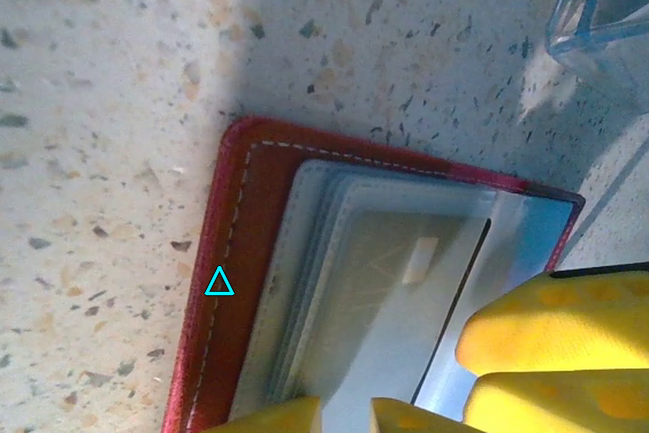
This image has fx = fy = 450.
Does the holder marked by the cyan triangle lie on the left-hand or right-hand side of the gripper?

For the holder marked by the cyan triangle, it's left.

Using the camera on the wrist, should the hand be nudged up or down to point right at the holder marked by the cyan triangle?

Shift up.

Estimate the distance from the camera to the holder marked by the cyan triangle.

The depth is 6.8 cm.

